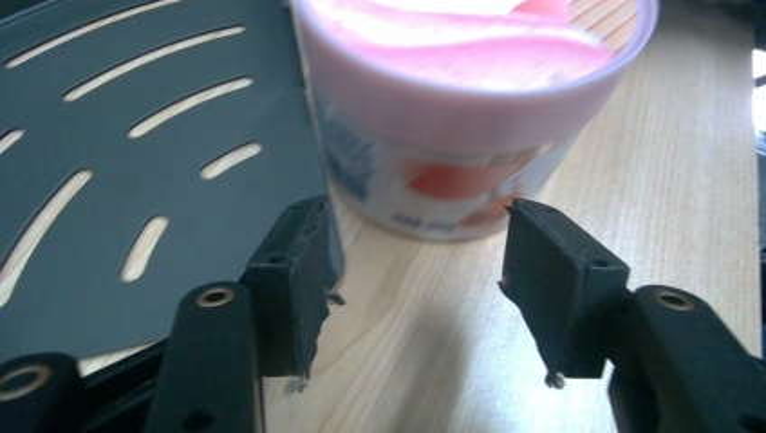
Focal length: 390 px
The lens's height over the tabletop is 0.127 m.
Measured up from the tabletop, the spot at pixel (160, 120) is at 0.000 m.
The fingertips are 0.026 m off the tabletop.
